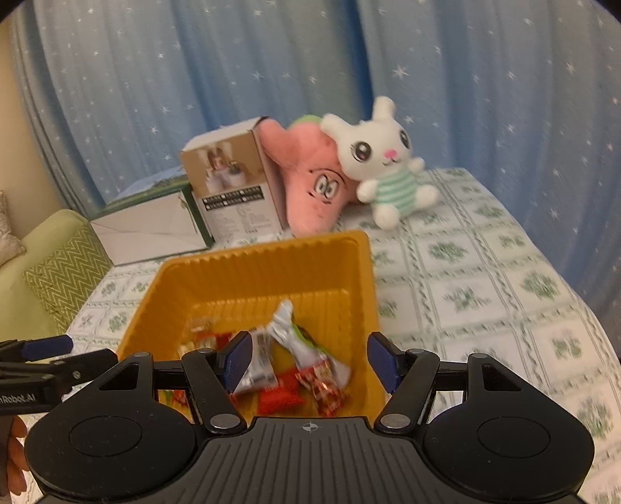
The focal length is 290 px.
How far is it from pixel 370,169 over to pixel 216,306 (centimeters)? 27.9 cm
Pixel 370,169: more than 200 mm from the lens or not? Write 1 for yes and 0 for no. 1
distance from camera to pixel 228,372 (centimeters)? 9.7 cm
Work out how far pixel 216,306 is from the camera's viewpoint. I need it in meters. 0.368 m
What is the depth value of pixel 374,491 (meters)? 0.038 m
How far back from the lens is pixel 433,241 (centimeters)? 37.5 cm
